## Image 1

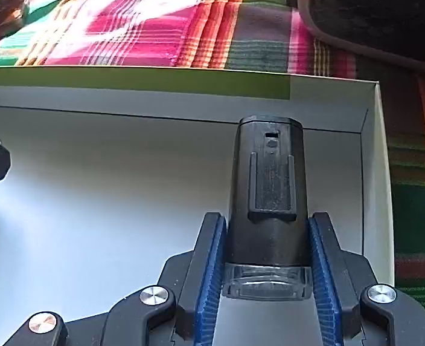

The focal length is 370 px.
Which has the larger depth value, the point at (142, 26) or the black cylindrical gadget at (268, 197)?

the point at (142, 26)

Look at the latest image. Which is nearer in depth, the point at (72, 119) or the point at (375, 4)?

the point at (375, 4)

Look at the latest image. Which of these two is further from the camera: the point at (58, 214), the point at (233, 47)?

the point at (233, 47)

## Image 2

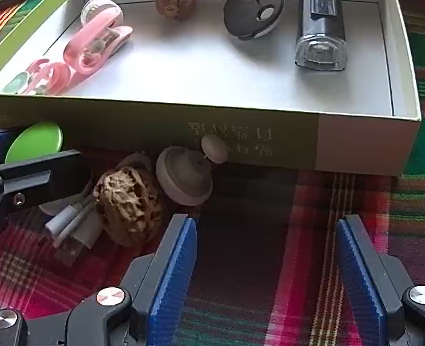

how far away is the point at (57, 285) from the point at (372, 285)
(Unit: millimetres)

approximately 125 millimetres

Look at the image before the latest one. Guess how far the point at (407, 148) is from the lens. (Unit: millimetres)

approximately 162 millimetres

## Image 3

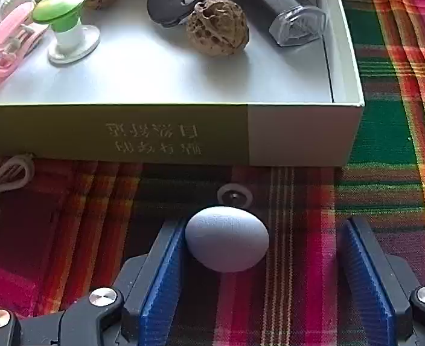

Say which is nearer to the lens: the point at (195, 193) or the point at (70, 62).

the point at (195, 193)

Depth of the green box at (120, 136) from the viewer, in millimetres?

approximately 132 millimetres

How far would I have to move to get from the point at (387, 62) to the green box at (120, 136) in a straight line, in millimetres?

approximately 132 millimetres

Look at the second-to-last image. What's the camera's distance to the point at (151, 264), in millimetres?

approximately 96 millimetres

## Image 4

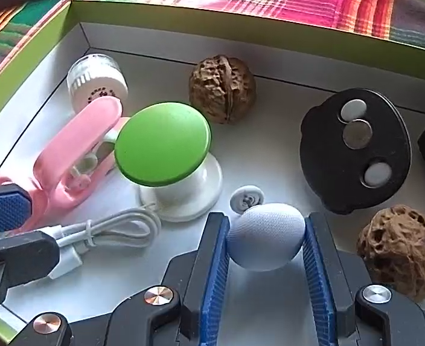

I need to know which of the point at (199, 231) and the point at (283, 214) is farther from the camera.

the point at (199, 231)

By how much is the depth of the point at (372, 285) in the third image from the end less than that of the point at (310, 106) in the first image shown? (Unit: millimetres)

78 millimetres

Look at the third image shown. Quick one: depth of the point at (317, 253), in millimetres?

approximately 123 millimetres

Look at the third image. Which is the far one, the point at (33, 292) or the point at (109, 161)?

the point at (109, 161)

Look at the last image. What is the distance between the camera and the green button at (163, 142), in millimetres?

approximately 121 millimetres

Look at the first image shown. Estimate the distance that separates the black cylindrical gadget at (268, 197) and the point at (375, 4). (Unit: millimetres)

approximately 117 millimetres

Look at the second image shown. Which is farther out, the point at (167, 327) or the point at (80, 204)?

the point at (80, 204)

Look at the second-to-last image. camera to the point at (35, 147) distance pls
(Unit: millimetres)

approximately 146 millimetres

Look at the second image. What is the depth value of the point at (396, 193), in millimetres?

approximately 140 millimetres

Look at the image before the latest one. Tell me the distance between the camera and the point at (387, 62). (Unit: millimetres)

approximately 166 millimetres

